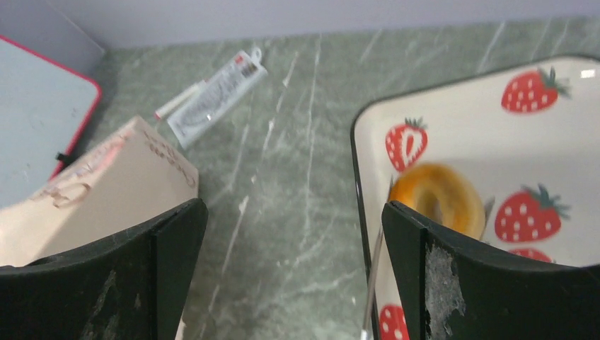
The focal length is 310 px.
Input: Find: distance between gripper tips and the paper bag seen at [131, 178]. Use centimeters. Just the number.
Output: 20.7
